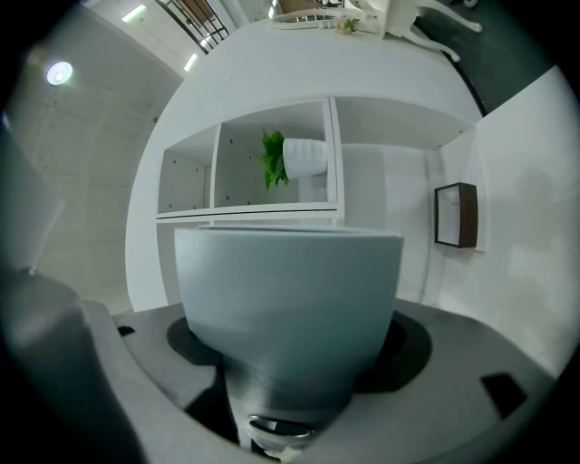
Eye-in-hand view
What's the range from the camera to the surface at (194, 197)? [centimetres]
56.6cm

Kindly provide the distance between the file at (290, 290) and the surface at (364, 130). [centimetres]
55.3cm

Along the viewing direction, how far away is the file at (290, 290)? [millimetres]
50mm

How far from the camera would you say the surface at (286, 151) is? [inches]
11.4in

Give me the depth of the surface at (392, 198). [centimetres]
46.3cm

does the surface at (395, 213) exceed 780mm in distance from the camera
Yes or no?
no

